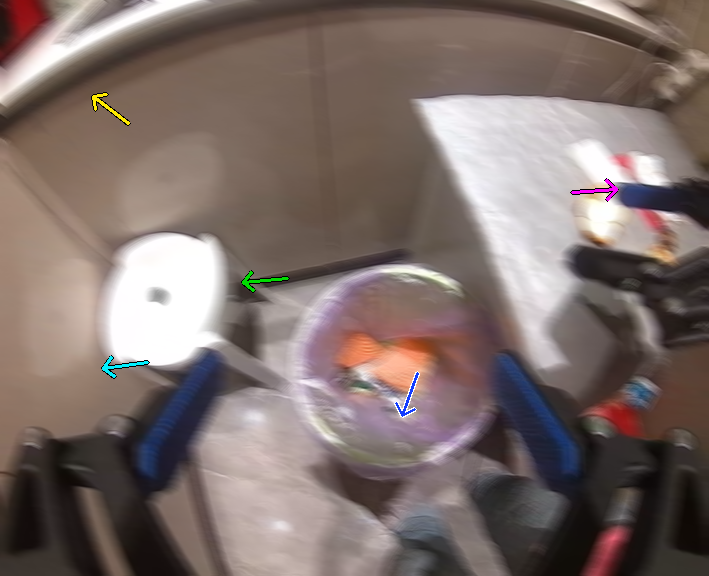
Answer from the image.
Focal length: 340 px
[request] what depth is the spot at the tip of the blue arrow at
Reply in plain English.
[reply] The spot at the tip of the blue arrow has a depth from the camera of 53.7cm.
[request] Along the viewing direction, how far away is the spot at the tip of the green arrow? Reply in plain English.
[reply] Looking through the camera, the spot at the tip of the green arrow is about 91.0cm away.
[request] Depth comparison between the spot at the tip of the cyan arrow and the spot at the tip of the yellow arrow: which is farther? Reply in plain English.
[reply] As for the spot at the tip of the cyan arrow and the spot at the tip of the yellow arrow, the farther away is the spot at the tip of the cyan arrow.
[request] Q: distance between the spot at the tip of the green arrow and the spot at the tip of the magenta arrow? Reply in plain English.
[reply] The Euclidean distance from the spot at the tip of the green arrow to the spot at the tip of the magenta arrow measures 88.2cm.
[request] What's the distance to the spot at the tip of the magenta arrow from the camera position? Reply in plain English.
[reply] The z-distance from the camera to the spot at the tip of the magenta arrow is 18.8cm.
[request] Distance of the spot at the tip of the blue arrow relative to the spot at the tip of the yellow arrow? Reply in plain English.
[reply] Straight-line distance, the spot at the tip of the yellow arrow to the spot at the tip of the blue arrow: 68.8cm.
